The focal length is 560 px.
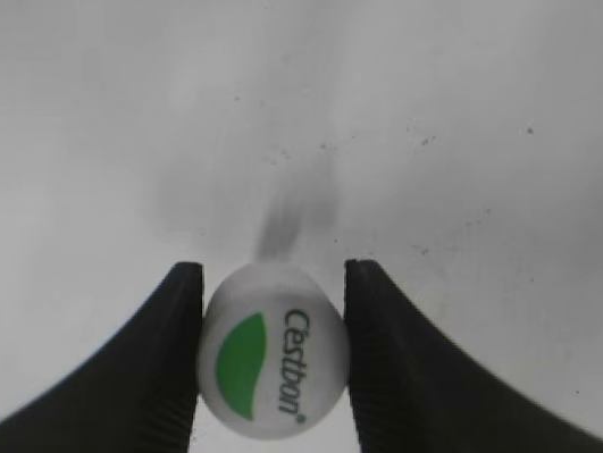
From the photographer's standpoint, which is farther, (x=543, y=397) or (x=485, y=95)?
(x=543, y=397)

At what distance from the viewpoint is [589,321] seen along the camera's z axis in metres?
0.14

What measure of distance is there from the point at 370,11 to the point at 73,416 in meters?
0.09

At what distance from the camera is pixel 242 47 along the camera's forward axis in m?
0.12

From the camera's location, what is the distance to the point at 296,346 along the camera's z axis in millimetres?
102

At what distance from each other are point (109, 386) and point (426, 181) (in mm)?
79

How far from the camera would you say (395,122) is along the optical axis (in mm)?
121

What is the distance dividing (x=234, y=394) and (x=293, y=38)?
72 mm

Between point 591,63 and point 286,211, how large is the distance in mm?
72

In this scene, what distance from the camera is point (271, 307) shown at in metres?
0.10

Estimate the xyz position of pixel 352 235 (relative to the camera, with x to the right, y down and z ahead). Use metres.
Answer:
(0.012, 0.002, 0.128)

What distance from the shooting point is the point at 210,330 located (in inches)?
4.10

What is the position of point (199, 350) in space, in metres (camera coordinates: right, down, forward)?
(-0.019, 0.023, 0.106)

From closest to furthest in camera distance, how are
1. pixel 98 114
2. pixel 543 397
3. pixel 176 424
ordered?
pixel 176 424, pixel 98 114, pixel 543 397

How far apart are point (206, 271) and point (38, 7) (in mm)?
66

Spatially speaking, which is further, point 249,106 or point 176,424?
point 249,106

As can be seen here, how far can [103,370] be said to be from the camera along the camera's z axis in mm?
79

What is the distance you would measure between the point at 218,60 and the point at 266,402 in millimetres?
69

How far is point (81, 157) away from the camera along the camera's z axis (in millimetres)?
120

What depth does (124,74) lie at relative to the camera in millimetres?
115

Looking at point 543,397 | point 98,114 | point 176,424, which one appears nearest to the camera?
point 176,424

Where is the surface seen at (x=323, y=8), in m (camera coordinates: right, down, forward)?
(0.005, -0.045, 0.114)

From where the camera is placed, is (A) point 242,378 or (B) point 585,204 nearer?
(A) point 242,378
